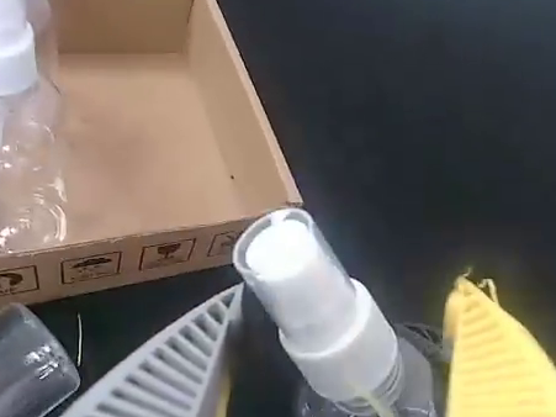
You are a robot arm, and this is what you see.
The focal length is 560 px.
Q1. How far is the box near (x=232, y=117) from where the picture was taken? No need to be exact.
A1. around 319 millimeters

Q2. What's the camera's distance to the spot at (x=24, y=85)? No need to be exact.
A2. around 187 millimeters

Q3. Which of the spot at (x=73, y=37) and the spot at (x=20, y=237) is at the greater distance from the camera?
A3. the spot at (x=73, y=37)

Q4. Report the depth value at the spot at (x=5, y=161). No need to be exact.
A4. around 217 millimeters

